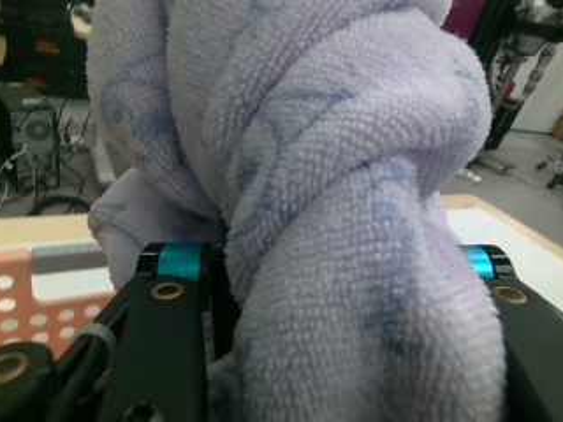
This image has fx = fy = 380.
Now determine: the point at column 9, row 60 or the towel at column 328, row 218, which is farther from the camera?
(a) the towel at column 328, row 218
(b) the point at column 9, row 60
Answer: (b)
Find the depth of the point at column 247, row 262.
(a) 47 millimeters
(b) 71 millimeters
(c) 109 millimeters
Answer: (b)
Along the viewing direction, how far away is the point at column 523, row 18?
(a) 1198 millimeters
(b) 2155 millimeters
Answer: (a)
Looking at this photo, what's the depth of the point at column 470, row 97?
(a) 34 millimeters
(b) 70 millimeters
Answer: (b)
